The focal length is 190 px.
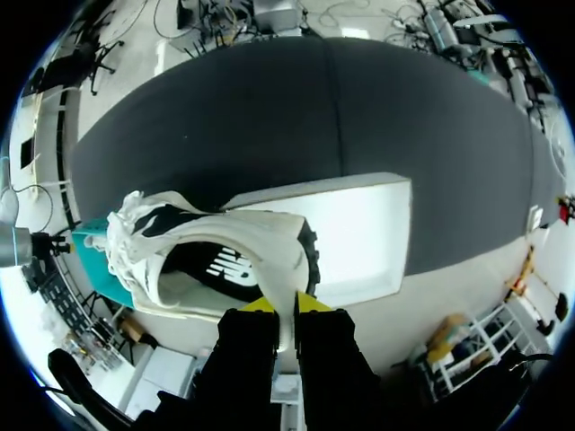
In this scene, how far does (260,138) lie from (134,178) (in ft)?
1.38

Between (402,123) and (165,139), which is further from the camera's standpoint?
(165,139)

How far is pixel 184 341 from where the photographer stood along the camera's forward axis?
202.2 cm

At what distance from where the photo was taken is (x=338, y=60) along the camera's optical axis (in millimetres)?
313

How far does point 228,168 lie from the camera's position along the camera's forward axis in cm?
42.0

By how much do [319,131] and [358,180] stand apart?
0.453 ft

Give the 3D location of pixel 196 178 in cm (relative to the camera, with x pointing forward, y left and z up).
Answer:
(43.1, 23.1, 10.6)

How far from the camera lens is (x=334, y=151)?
0.40m

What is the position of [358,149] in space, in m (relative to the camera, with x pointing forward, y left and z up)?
(0.389, -0.158, 0.161)

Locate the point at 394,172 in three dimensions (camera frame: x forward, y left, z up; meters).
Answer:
(0.400, -0.259, 0.116)

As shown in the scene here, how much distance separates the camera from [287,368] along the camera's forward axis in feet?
6.69

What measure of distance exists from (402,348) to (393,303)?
1.24 metres

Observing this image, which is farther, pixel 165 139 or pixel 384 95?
pixel 165 139

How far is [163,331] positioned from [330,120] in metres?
3.17

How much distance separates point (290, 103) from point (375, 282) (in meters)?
0.47

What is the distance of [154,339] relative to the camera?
7.112 feet

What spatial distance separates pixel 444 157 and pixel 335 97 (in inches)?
13.38

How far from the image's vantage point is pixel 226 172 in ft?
1.39

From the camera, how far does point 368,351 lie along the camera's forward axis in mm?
1893

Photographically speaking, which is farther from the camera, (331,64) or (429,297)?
(429,297)

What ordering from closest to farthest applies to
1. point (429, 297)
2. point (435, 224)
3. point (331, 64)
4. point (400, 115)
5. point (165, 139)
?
1. point (331, 64)
2. point (400, 115)
3. point (165, 139)
4. point (435, 224)
5. point (429, 297)

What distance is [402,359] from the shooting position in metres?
2.06

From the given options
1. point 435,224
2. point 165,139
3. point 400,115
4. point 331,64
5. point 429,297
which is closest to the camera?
point 331,64
